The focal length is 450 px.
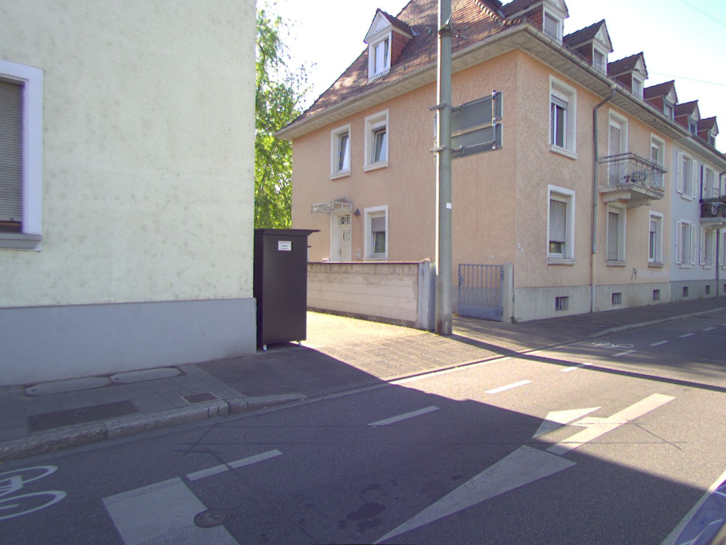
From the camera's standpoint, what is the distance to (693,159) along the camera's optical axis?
2218 cm

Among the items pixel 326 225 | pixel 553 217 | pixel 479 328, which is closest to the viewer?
pixel 479 328

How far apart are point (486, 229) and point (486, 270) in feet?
3.70

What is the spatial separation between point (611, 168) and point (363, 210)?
29.0 feet

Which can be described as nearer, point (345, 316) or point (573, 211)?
point (345, 316)

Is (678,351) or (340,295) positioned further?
(340,295)

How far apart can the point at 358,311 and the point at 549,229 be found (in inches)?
243

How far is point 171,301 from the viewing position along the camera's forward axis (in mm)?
6396

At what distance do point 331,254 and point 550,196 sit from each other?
8.87 meters

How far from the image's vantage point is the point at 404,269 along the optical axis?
34.3 ft

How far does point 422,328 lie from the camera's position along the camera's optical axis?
9787 millimetres

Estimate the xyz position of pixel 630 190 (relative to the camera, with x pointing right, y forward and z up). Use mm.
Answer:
(9006, 15040, 2643)

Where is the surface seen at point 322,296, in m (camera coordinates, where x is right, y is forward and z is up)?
(-1.16, 13.12, -0.66)

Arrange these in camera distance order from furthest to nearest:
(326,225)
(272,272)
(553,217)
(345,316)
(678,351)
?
(326,225), (553,217), (345,316), (678,351), (272,272)

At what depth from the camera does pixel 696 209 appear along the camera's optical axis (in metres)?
22.4

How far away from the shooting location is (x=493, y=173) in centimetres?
1261

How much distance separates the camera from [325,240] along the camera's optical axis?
1901 centimetres

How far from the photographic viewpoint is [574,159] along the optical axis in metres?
14.0

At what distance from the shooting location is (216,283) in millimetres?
6860

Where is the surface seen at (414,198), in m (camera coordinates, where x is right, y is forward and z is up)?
(1.73, 14.93, 2.38)

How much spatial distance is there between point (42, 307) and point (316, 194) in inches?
573

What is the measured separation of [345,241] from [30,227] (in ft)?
44.5
